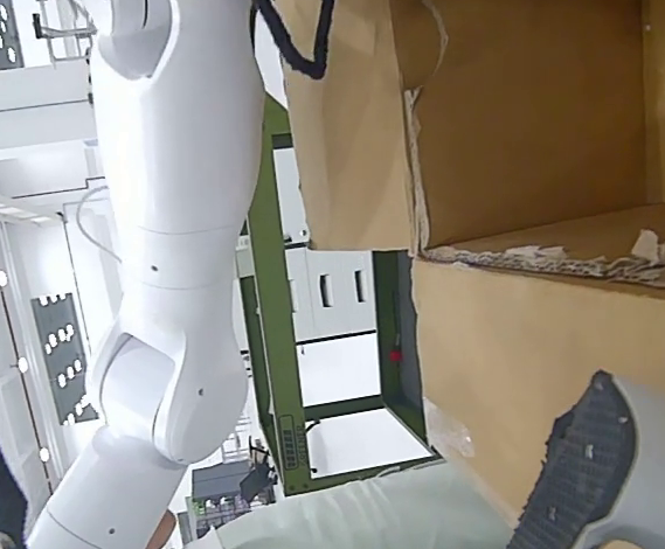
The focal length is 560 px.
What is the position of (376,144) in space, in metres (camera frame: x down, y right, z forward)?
(-0.078, 0.024, 0.360)

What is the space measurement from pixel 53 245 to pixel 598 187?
25.439 ft

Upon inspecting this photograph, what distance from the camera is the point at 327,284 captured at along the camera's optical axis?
1987 millimetres

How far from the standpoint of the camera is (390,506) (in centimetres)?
77.9

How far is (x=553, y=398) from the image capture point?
0.215 meters

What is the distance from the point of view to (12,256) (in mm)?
7026

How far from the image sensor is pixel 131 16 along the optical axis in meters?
0.263

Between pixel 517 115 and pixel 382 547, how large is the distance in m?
0.611

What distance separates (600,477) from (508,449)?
0.181 m

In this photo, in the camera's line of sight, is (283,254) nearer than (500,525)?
No

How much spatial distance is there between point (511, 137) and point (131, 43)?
0.707 ft

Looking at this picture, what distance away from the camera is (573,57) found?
0.355 meters

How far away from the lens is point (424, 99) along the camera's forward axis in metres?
0.342

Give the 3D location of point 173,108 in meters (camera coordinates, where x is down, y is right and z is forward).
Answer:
(-0.075, -0.075, 0.265)

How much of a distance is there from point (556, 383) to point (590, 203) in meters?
0.184

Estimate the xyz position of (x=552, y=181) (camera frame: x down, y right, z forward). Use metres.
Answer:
(-0.056, 0.130, 0.356)

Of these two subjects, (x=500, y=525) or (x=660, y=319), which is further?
(x=500, y=525)

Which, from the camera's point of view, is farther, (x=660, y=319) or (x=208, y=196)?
(x=208, y=196)

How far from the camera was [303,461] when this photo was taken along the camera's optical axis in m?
0.956

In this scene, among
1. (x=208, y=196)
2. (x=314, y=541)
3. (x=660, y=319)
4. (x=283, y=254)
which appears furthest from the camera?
(x=283, y=254)

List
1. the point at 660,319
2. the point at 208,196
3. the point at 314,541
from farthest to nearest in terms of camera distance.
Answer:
the point at 314,541 > the point at 208,196 > the point at 660,319

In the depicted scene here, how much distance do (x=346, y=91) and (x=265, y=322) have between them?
561 mm

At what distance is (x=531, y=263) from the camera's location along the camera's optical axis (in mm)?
233
